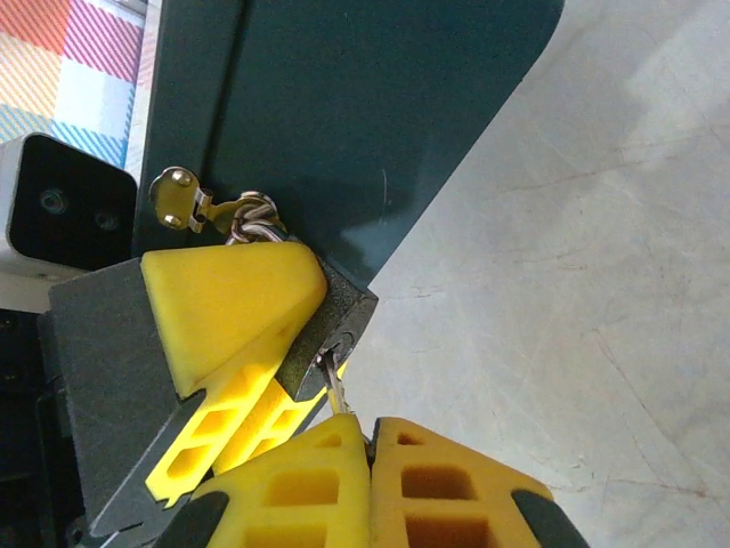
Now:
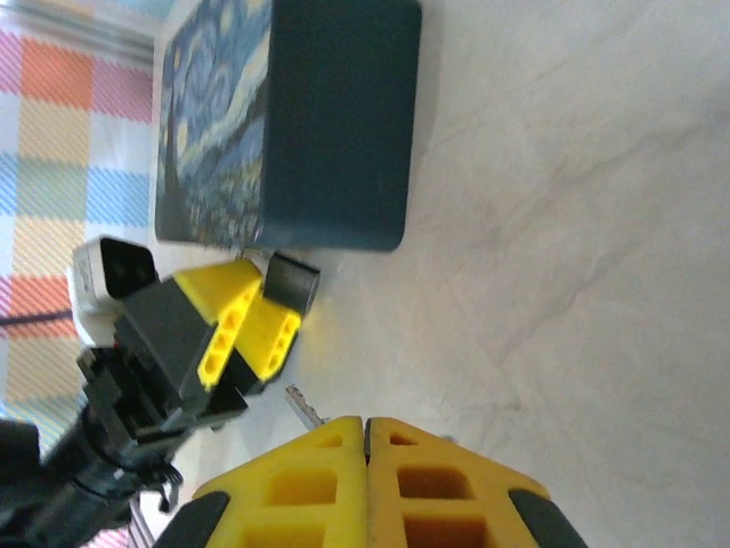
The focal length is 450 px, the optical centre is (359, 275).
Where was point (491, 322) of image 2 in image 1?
[665, 388]
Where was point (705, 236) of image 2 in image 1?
out of view
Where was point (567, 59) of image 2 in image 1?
out of view
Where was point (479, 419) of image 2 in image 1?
[636, 497]
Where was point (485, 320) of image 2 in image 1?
[656, 384]
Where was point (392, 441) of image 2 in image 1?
on the gripper
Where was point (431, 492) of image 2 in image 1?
on the gripper
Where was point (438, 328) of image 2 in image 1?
[579, 382]
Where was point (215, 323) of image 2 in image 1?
moved
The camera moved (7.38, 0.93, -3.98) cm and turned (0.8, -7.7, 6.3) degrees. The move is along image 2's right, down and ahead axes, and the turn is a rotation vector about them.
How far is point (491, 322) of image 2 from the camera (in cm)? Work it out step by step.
Match in image 1: (665, 388)
Lens distortion: small
Without the rotation = (665, 388) rotated by (-0.8, 7.7, -6.3) degrees = (777, 366)
Shift in x = 777 − 491 = 286 px
Pixels from centre = 777 − 359 = 418 px
Depth = (focal length × move right − pixels from centre × move ahead) / shift = (450 × 7.38 − 418 × (-3.98)) / 286 = (3321 − (-1663.64)) / 286 = 4984.64 / 286 = 17.4 cm
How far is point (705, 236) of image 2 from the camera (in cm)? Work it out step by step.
Match in image 1: out of view, so can't triangulate
Estimated depth ≈ 11.8 cm
